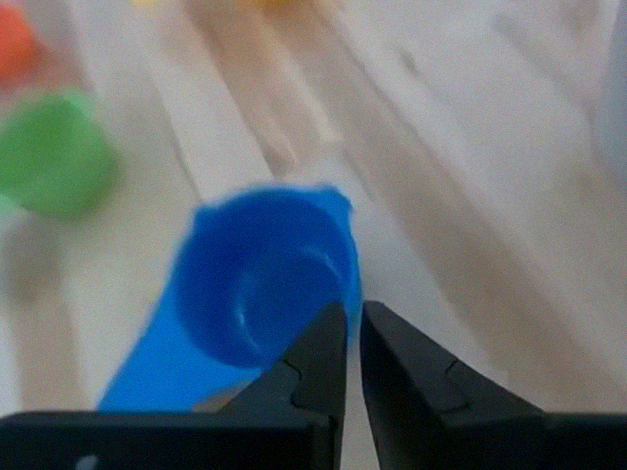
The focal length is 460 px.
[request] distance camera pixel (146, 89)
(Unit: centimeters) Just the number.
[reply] 31.7
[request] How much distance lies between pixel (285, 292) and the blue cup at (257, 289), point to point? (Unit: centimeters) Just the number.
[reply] 1.4
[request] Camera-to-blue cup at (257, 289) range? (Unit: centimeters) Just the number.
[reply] 21.6
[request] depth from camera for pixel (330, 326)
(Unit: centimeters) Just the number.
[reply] 9.0
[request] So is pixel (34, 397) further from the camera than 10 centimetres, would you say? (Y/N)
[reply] Y
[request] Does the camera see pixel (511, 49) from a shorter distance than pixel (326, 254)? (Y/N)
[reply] N
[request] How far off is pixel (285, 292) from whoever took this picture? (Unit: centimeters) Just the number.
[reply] 21.3
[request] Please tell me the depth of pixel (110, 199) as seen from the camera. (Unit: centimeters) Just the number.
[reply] 28.2
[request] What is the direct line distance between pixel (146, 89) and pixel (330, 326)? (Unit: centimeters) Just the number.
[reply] 28.3
